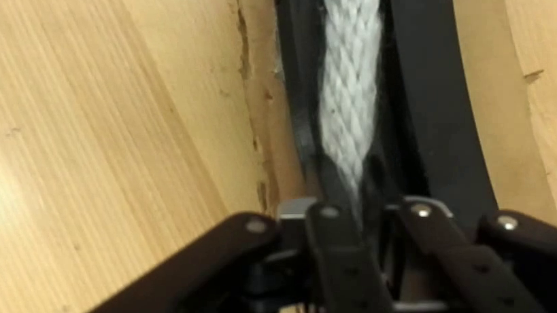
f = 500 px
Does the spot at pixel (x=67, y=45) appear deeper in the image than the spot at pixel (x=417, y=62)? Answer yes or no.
Yes.
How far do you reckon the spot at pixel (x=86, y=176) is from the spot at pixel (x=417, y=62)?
Roughly 0.179 m.
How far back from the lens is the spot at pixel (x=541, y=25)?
Roughly 0.286 m.
